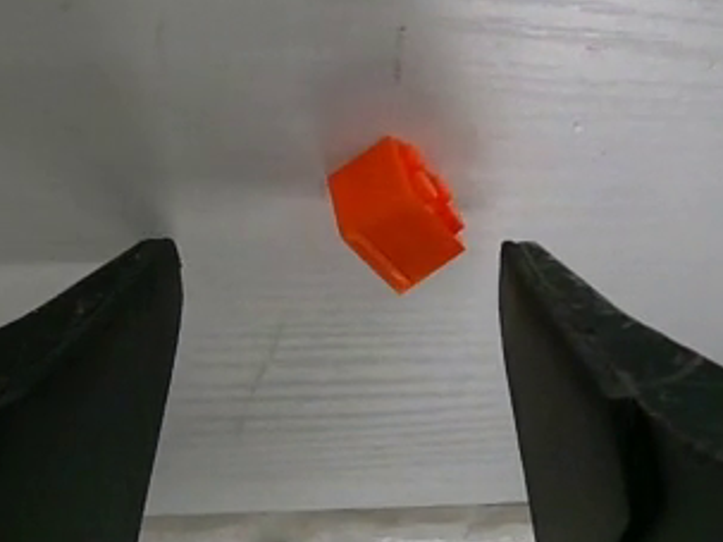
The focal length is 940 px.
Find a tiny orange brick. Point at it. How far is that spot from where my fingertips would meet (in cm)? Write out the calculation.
Where the fingertips would meet: at (332, 260), depth ≈ 14.9 cm
Tiny orange brick: at (392, 211), depth ≈ 14.2 cm
Forward = object depth − fingertip depth = 14.2 − 14.9 = -0.7 cm
Right of the fingertips ≈ 0.9 cm
Down from the fingertips ≈ -0.8 cm
Distance = √(forward² + right² + down²) = √((-0.7)² + 0.9² + (-0.8)²) = 1.4 cm
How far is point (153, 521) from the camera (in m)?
0.192
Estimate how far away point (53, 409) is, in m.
0.093
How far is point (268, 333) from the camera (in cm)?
16.9
